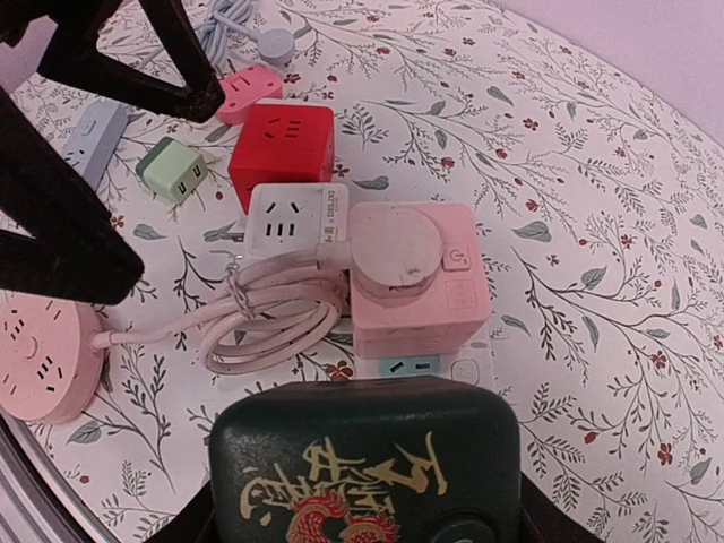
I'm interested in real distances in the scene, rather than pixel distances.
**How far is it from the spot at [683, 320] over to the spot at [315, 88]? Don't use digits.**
Forty centimetres.

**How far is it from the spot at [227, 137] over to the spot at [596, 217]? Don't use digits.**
Thirty-three centimetres.

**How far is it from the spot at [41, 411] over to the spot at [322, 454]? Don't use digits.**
Twenty-four centimetres.

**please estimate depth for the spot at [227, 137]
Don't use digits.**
Thirty-one centimetres.

